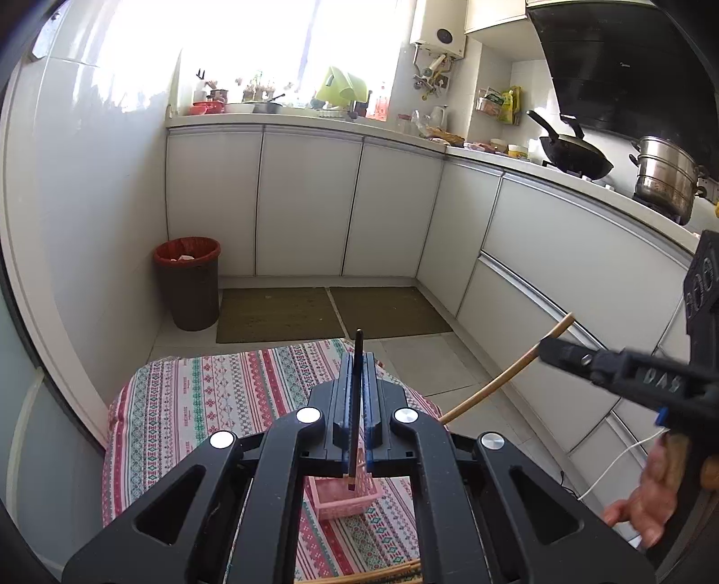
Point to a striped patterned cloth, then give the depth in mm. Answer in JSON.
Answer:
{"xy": [215, 404], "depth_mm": 418}

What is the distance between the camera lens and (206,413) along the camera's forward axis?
39.6 centimetres

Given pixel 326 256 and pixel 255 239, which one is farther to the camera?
pixel 326 256

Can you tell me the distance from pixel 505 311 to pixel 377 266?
0.68m

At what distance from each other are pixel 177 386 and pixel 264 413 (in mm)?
185

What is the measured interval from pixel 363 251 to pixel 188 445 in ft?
3.60

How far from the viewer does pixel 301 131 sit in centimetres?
92.7

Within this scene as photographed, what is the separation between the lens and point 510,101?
112.5 centimetres

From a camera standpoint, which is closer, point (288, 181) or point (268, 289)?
point (288, 181)

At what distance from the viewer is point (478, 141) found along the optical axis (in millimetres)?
1354

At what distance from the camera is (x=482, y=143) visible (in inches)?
52.47

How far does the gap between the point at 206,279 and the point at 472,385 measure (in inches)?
40.97

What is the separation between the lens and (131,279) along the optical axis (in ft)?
2.12

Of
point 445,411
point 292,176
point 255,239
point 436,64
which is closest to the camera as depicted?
point 445,411

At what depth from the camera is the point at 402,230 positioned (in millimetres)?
1288

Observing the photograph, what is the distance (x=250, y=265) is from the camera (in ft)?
3.82

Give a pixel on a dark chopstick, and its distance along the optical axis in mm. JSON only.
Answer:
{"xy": [357, 395], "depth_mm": 97}

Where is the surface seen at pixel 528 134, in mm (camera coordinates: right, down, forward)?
(955, -903, 1159)

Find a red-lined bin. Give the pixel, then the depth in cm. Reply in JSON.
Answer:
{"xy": [188, 282], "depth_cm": 82.7}

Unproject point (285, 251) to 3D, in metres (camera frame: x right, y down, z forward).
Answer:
(-0.325, -0.186, 1.182)

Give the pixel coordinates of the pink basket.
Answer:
(346,497)
